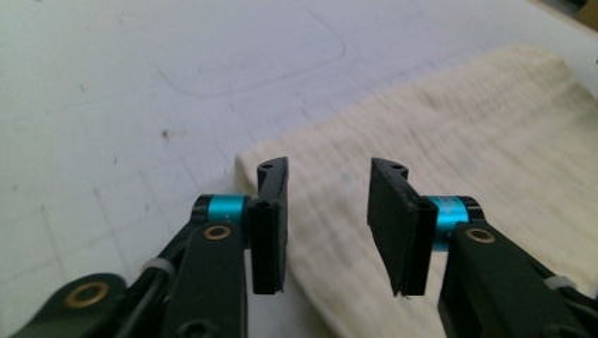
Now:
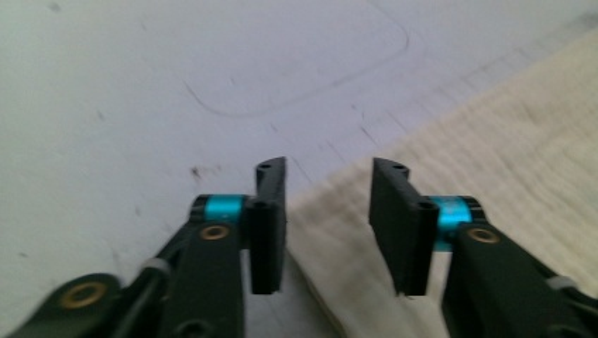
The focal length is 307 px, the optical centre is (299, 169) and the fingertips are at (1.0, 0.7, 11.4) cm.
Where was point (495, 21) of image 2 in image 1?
[414, 40]
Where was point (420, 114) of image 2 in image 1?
[349, 102]
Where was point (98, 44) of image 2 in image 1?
[80, 32]
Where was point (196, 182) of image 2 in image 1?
[166, 142]
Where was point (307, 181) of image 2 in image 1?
[256, 145]
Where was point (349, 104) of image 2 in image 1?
[293, 92]
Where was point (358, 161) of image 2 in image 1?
[297, 132]
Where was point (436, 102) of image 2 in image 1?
[362, 94]
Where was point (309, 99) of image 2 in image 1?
[261, 86]
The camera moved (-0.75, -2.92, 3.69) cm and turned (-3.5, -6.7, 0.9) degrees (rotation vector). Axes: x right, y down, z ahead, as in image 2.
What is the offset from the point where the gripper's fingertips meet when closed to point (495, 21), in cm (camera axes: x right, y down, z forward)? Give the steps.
Same point in image 1: (414, 40)
Lens distortion: small
Corrected for the turn = (414, 40) rotated by (3.5, 6.7, -0.9) degrees = (459, 7)
Disparity in x = 459 - 495 = -36 px
Pixels from centre = 459 - 299 = 160 px
Depth = (focal length × move right - pixels from centre × move ahead) / disparity = (307 × (-0.75) - 160 × 3.69) / (-36) = (-230.25 - 590.4) / (-36) = -820.65 / (-36) = 22.8 cm
Right of the camera ≈ 14.8 cm
Down from the camera ≈ -11.1 cm
From the fingertips = (right, down, depth) - fingertips = (14.8, -11.1, 22.8) - (1.0, 0.7, 11.4) = (13.8, -11.8, 11.4) cm
Would the fingertips close on that exact spot? no
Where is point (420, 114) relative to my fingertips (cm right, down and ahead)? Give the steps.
Same point in image 1: (349, 102)
Lens distortion: small
Corrected for the turn = (349, 102) rotated by (3.5, 6.7, -0.9) degrees = (387, 79)
Disparity in y = 79 - 114 = -35 px
Pixels from centre = 79 - 169 = -90 px
Depth = (focal length × move down - pixels from centre × move ahead) / disparity = (307 × (-2.92) - (-90) × 3.69) / (-35) = (-896.44 - (-332.1)) / (-35) = -564.34 / (-35) = 16.1 cm
Right of the camera = (x - centre x) × depth / focal length = (420 - 299) × 16.1 / 307 = 6.3 cm
Down from the camera = (y - centre y) × depth / focal length = (114 - 169) × 16.1 / 307 = -2.9 cm
From the fingertips = (right, down, depth) - fingertips = (6.3, -2.9, 16.1) - (1.0, 0.7, 11.4) = (5.3, -3.6, 4.7) cm
Would the fingertips close on that exact spot? no
